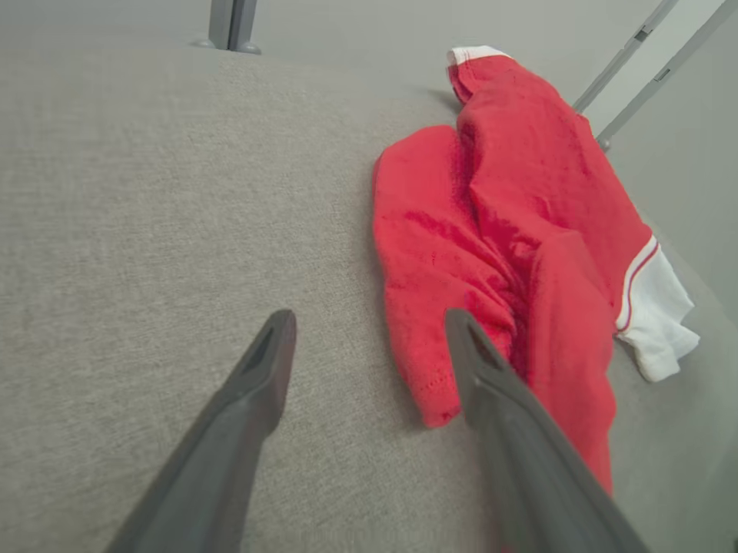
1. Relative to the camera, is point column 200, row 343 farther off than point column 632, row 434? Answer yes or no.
No.
